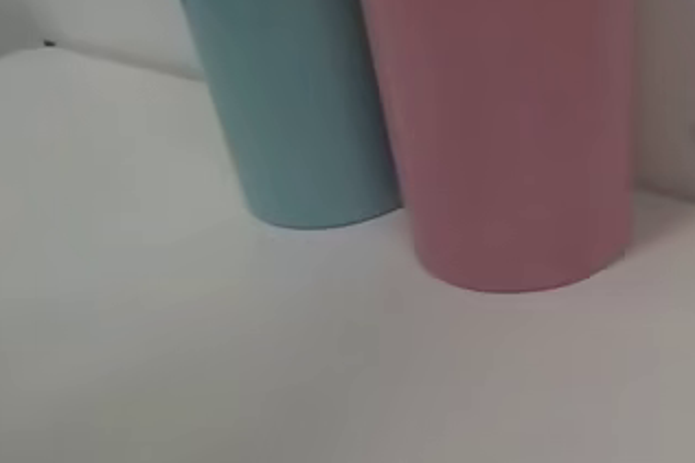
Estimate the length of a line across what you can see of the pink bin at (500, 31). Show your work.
Actual size ≈ 14.2 cm
Opposite edges: (378, 73), (630, 73)
Size in pixels = 630 - 378 = 252 px
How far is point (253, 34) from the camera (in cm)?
53.4
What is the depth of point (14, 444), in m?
0.467
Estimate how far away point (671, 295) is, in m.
0.510
